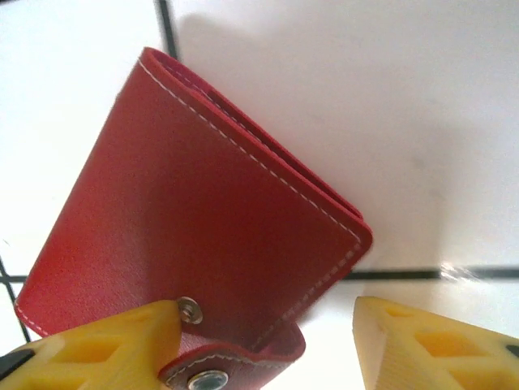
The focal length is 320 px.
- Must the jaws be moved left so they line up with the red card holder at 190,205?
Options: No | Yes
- Yes
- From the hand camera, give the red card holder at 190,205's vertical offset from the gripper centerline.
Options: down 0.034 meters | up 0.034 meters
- up 0.034 meters
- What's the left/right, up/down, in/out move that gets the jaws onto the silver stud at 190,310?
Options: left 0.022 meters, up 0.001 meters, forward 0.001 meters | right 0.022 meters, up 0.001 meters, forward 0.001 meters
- left 0.022 meters, up 0.001 meters, forward 0.001 meters
